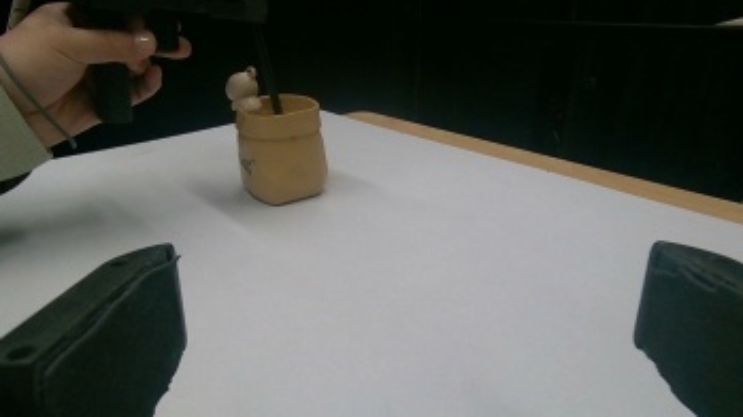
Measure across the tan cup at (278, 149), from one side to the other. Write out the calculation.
Physical size ≈ 7.1 cm
Opposite edges: (238, 155), (322, 143)
Size in pixels = √((322 - 238)² + (155 - 143)²) = 85 px
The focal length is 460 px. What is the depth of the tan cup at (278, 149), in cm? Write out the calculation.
Depth = focal length × physical size / size in pixels = 460 × 7.1 / 85 = 38.4 cm
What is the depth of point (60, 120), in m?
0.331
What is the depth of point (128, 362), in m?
0.071
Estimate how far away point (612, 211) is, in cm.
36.6
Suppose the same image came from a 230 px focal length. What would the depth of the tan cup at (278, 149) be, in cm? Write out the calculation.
Depth = focal length × physical size / size in pixels = 230 × 7.1 / 85 = 19.2 cm
